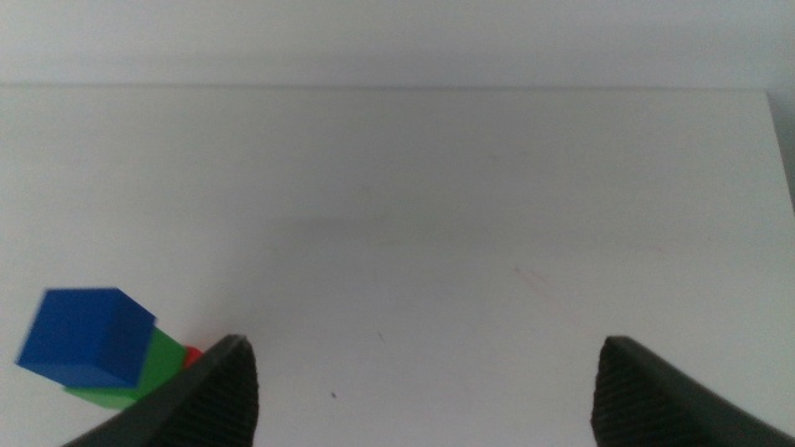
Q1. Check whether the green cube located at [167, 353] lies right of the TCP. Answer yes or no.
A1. No.

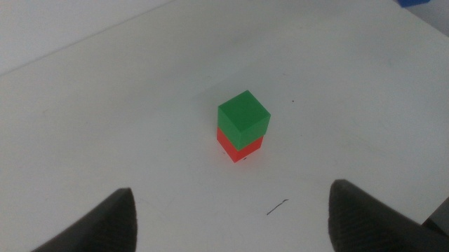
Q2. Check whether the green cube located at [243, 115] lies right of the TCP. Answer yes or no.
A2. Yes.

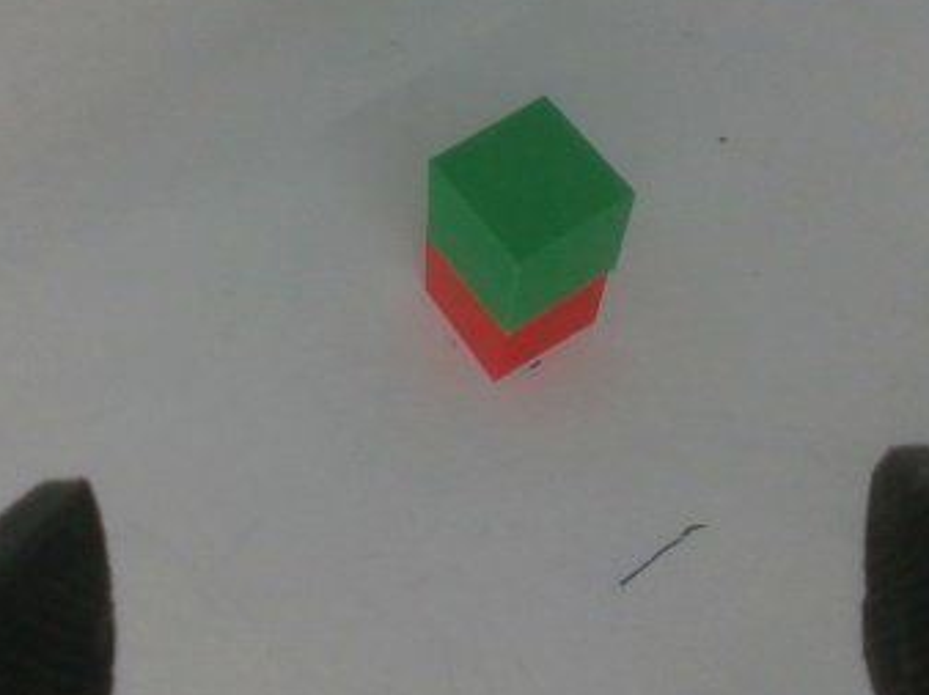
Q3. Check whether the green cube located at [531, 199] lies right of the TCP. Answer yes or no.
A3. Yes.

